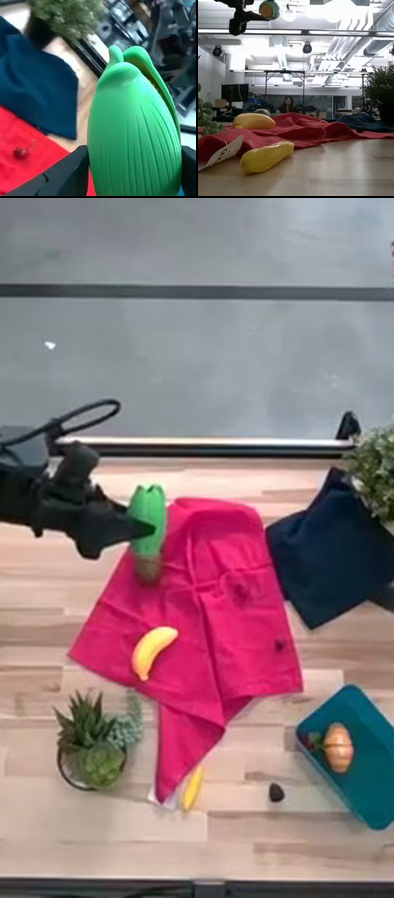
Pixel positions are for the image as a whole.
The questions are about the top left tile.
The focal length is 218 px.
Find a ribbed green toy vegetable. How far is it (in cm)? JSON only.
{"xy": [134, 140], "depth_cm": 8.0}
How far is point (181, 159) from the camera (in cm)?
9.8
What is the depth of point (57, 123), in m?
0.47
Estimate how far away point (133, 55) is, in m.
0.09
